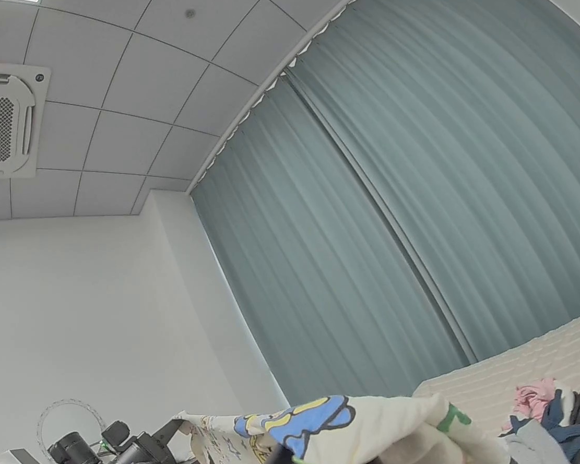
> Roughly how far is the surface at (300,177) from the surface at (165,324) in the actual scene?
Around 1.747 m.
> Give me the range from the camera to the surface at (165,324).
It's roughly 2.271 m from the lens.
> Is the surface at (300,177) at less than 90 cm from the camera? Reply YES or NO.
NO
